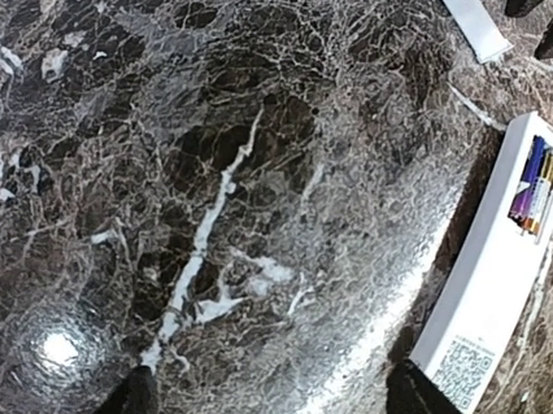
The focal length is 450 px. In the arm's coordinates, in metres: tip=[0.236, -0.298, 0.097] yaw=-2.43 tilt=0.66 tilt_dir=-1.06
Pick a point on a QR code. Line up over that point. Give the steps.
QR code: pixel (466, 362)
Where the gripper would land: (242, 327)
Error right in the image ≈ 0.092 m
Error up in the image ≈ -0.020 m
Image right, in the arm's axes = (cos(yaw), sin(yaw)) = (cos(-2.43), sin(-2.43)) = (-0.757, -0.653)
Image up, in the arm's axes = (-sin(yaw), cos(yaw)) = (0.653, -0.757)
Move = error right * image right + error up * image up = 0.092 * (-0.757, -0.653) + (-0.020) * (0.653, -0.757) = (-0.083, -0.045) m
Target = tip + move = (0.236, -0.298) + (-0.083, -0.045) = (0.153, -0.343) m
Distance to move = sqrt((-0.083)^2 + (-0.045)^2) = 0.094 m
Lined up to begin with (within 0.02 m)? 0.094 >= 0.02, so no
